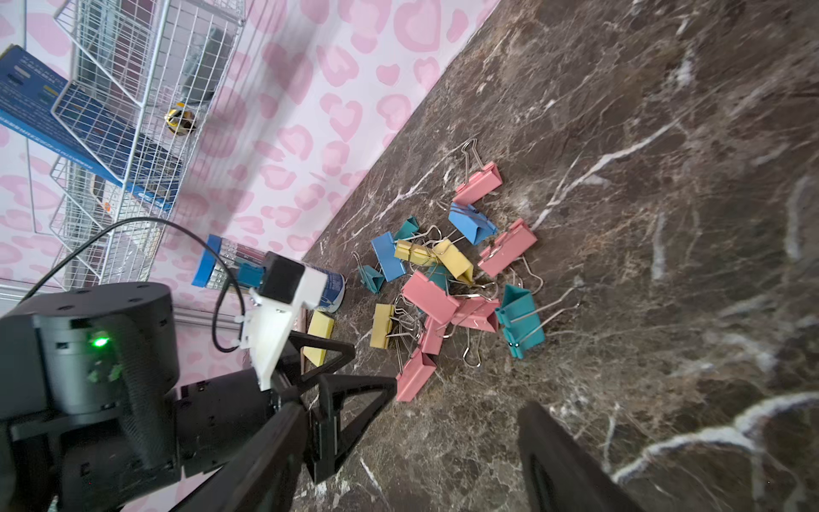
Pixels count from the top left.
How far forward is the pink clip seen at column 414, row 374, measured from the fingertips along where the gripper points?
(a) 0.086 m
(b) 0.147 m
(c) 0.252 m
(b) 0.147 m

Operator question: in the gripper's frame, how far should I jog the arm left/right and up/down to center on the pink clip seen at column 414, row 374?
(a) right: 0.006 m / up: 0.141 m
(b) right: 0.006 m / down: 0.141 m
(b) right: 0.006 m / down: 0.141 m

